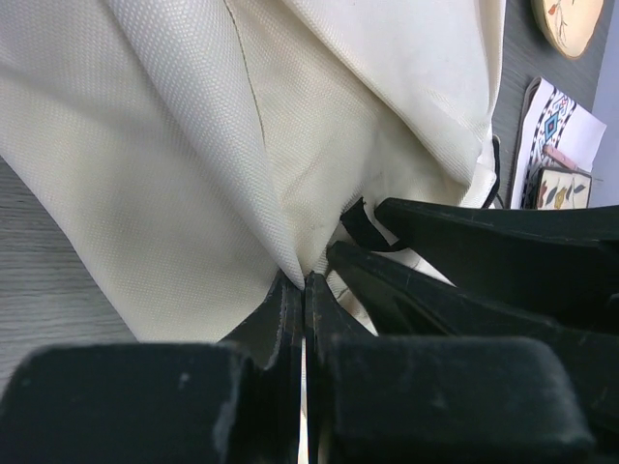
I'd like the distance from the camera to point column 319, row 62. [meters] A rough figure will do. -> That's 0.13 m.
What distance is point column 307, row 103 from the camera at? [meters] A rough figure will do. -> I'd estimate 0.13 m.
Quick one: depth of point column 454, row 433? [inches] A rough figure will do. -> Somewhere near 1 in.
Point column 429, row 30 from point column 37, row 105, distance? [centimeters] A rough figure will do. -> Roughly 14 cm.
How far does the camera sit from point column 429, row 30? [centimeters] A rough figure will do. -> 15 cm, roughly.
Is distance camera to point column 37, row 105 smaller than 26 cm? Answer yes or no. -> yes
